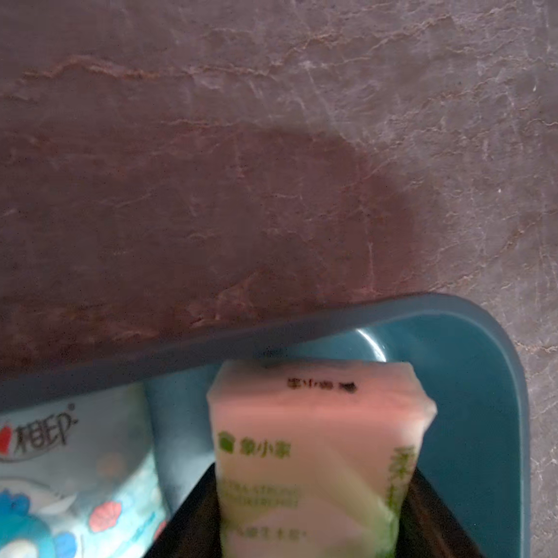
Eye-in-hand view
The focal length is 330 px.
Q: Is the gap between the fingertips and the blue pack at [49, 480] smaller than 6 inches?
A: Yep
